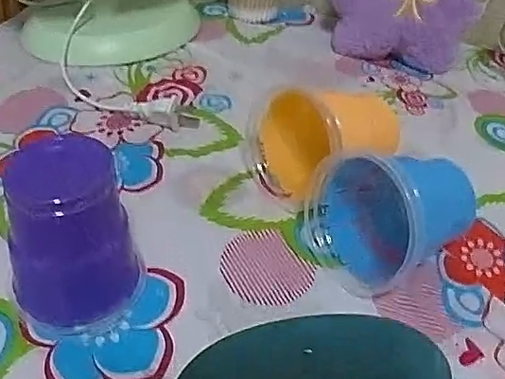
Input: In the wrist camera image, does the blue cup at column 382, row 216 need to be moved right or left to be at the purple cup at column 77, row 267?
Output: Left.
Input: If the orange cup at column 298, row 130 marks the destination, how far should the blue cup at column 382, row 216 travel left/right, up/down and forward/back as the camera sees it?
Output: Left: 5.1 cm, then up: 5.8 cm, then forward: 2.1 cm.
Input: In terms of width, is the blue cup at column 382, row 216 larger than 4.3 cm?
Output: Yes.
